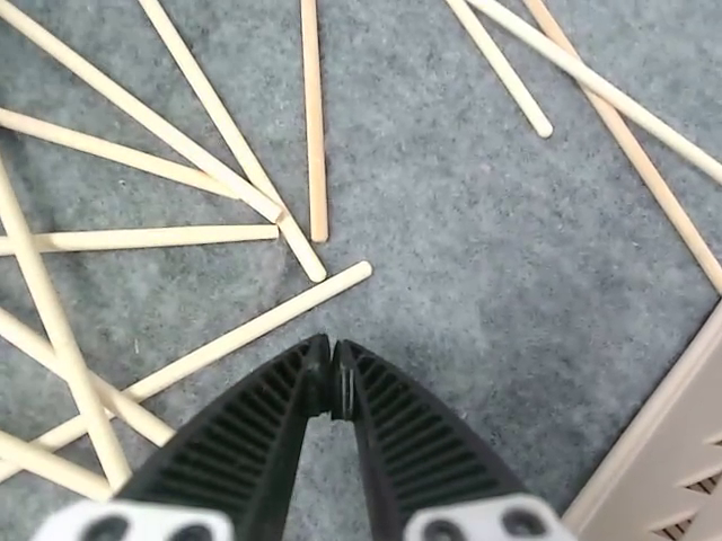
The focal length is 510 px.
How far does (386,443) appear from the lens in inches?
3.78

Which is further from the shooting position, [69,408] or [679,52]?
[679,52]

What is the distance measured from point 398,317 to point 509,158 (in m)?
0.09

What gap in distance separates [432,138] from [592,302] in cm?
9.5

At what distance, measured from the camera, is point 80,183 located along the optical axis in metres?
0.19

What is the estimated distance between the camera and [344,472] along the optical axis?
0.18 m

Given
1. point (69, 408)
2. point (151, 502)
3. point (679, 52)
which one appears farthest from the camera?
point (679, 52)

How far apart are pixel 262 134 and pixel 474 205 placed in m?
0.09

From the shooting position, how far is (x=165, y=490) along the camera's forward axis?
0.264ft

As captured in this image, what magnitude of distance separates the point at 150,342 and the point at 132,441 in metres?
0.03

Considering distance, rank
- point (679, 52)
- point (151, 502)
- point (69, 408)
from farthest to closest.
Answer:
1. point (679, 52)
2. point (69, 408)
3. point (151, 502)

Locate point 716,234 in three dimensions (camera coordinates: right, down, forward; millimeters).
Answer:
(162, -14, 229)

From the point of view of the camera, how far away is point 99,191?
0.19 metres

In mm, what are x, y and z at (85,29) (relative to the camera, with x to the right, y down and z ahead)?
(-104, -91, 198)

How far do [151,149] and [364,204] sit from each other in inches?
3.31

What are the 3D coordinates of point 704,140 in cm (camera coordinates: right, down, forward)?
(16.4, -5.9, 24.0)

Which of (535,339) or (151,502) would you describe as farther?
(535,339)

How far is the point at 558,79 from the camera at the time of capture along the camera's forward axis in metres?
0.23

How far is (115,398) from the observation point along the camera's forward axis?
0.539ft

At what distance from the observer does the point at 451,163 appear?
219mm

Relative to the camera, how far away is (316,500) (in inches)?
6.89

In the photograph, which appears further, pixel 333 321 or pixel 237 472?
pixel 333 321

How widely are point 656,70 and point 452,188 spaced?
0.12m
